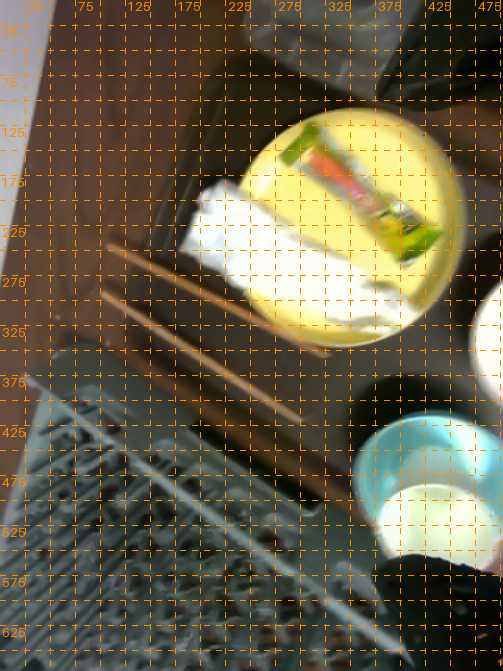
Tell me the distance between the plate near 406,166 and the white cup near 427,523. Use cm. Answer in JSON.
{"answer_cm": 26.4}
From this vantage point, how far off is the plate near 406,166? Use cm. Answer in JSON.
{"answer_cm": 35.0}
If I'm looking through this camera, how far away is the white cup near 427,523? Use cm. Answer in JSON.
{"answer_cm": 31.7}
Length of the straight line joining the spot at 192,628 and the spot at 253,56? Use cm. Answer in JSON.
{"answer_cm": 59.0}
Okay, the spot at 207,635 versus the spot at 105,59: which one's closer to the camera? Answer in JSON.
{"answer": "spot at 105,59"}
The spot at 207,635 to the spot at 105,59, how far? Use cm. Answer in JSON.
{"answer_cm": 61.9}
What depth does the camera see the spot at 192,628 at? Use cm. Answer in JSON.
{"answer_cm": 51.4}
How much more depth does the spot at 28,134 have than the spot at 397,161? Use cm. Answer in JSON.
{"answer_cm": 12.9}
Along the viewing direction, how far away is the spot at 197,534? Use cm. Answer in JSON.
{"answer_cm": 48.7}
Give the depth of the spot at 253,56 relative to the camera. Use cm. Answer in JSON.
{"answer_cm": 38.1}
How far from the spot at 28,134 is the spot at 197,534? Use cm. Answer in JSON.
{"answer_cm": 46.5}
